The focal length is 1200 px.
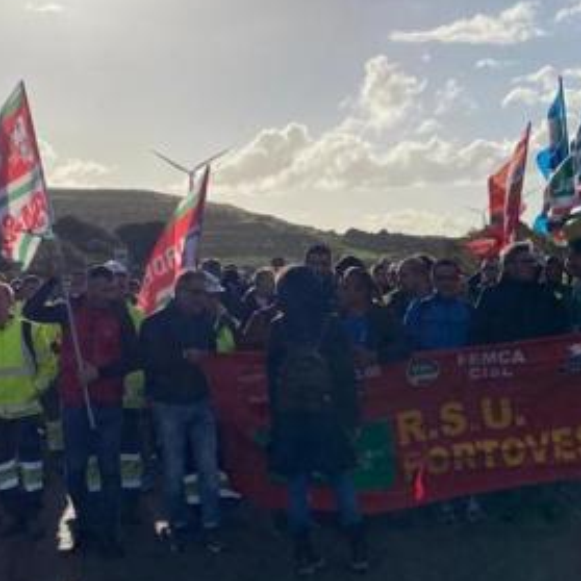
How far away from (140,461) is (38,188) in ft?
7.87

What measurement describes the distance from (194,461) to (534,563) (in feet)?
9.30

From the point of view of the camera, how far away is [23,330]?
10.1 meters

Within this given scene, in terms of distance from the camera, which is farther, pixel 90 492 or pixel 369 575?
pixel 90 492

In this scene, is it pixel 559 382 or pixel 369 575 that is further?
pixel 559 382

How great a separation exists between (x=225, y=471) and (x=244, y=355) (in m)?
1.14

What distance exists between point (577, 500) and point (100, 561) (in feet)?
12.3

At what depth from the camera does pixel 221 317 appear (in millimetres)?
10914

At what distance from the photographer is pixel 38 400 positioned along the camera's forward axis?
10.2 metres

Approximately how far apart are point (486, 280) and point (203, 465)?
16.8 feet

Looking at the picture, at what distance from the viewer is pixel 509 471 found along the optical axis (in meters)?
9.17

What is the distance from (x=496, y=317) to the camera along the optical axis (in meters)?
9.47

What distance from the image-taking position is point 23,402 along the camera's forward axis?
10.1 m

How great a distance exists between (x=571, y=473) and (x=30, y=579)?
4.04 m

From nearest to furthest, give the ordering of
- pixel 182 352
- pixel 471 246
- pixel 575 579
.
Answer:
1. pixel 575 579
2. pixel 182 352
3. pixel 471 246

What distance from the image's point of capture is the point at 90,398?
31.3ft

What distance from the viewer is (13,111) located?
10.3 metres

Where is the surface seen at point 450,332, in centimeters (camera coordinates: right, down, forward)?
(136, 35, 1010)

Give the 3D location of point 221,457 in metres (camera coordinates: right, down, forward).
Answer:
(-0.55, 1.36, 9.92)

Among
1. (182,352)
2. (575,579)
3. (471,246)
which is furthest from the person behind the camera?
(471,246)

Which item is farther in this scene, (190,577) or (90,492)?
(90,492)

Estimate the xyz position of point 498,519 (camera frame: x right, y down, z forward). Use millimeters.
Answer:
(1610, 1774, 9210)

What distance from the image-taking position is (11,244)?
9936mm
